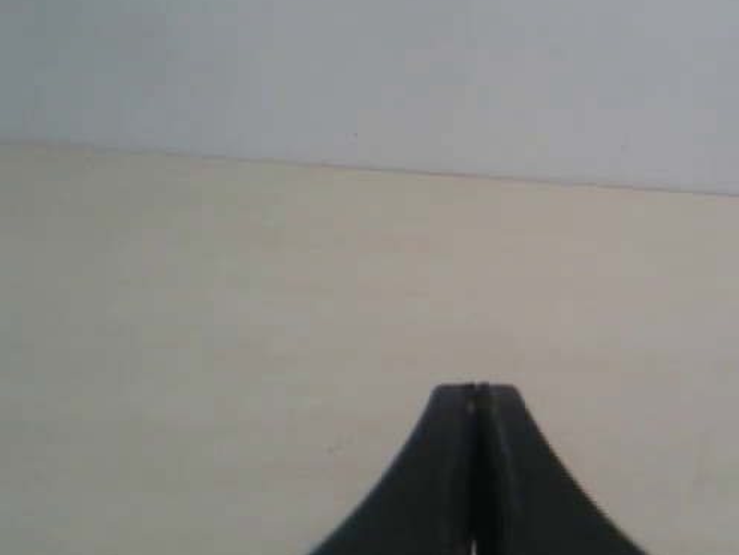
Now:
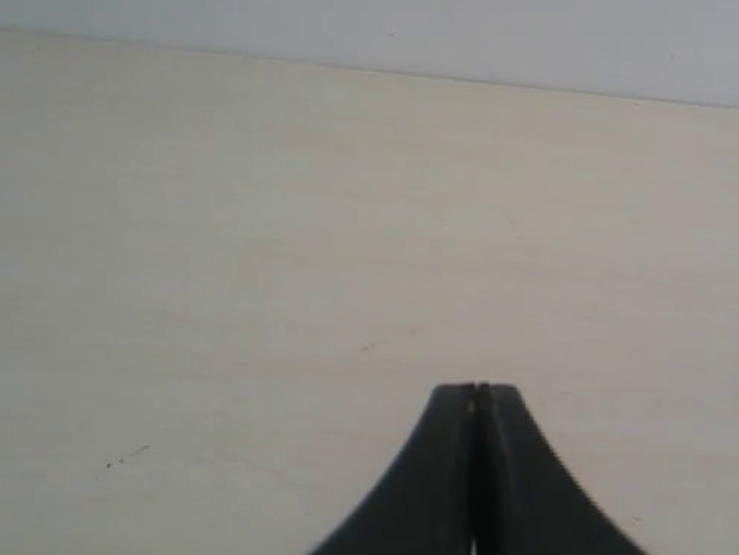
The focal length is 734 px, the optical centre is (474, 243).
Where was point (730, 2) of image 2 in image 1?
[676, 95]
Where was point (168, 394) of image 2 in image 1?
[130, 507]
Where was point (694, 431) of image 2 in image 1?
[660, 520]
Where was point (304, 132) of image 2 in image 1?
[271, 230]
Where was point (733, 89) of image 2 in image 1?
[686, 174]
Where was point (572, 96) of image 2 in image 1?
[533, 185]
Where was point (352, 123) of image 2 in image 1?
[319, 219]
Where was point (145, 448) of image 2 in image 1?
out of view
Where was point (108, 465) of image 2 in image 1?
out of view
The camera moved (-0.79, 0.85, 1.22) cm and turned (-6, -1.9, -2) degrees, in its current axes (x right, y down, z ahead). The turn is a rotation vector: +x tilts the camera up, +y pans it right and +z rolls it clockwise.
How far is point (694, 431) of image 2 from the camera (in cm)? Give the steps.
Match in image 1: (660, 520)
Lens distortion: small
Corrected for the turn = (660, 520) rotated by (6, 1.9, 2) degrees = (671, 444)
Parallax in x = 671 - 694 = -23 px
Pixels from centre = 671 - 474 = 197 px
Depth = (focal length · move right - pixels from centre · move ahead) / parallax = (734 · (-0.79) - 197 · 1.22) / (-23) = (-579.86 - 240.34) / (-23) = -820.2 / (-23) = 35.7 cm
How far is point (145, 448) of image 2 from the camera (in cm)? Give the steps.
Match in image 1: out of view, so can't triangulate
Depth by eye ≈ 31.3 cm
